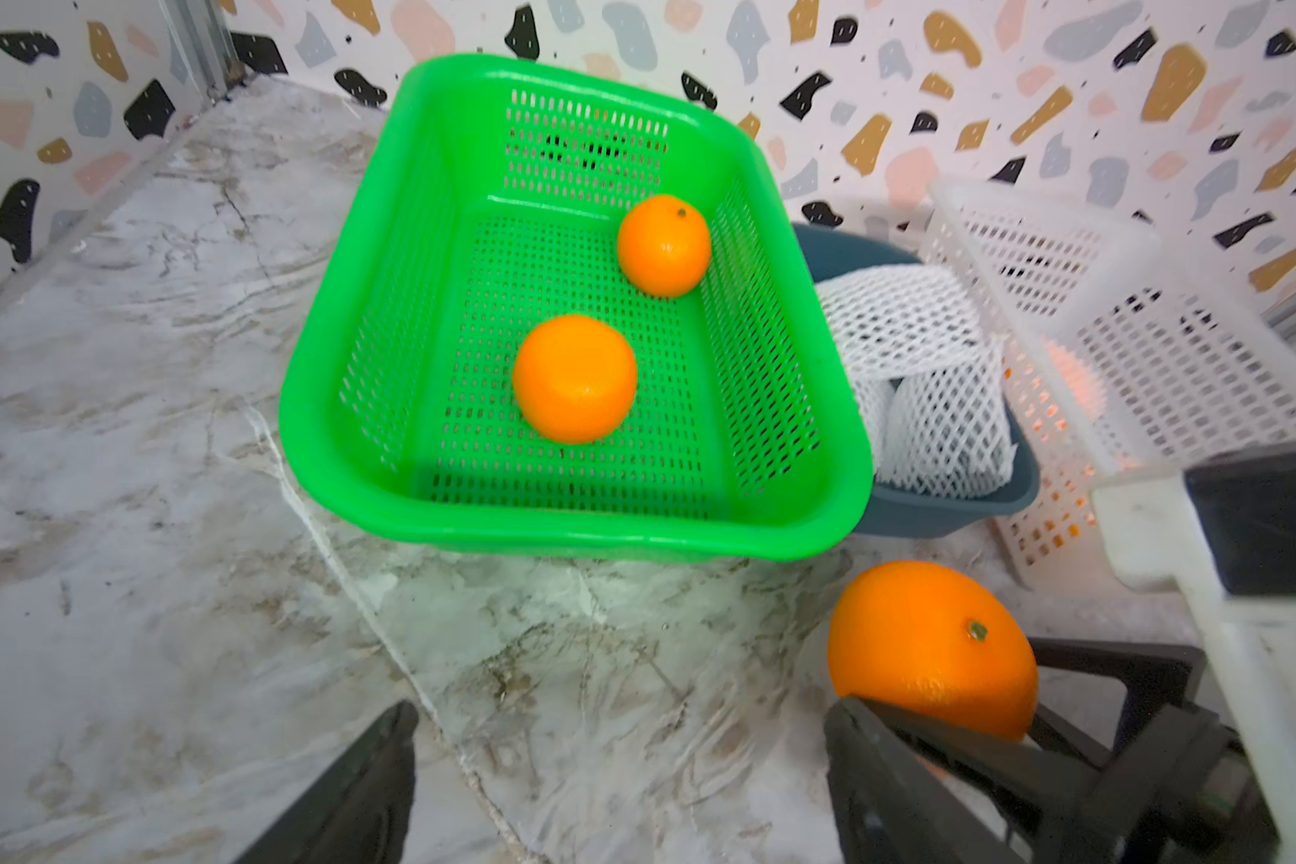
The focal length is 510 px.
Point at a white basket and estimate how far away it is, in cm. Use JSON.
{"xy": [1151, 374], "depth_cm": 43.9}
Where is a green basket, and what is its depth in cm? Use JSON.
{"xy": [517, 159], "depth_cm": 41.2}
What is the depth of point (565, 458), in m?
0.316
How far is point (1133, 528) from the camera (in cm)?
13.6
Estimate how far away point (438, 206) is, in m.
0.355
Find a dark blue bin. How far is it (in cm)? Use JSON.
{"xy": [902, 521], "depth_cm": 30.1}
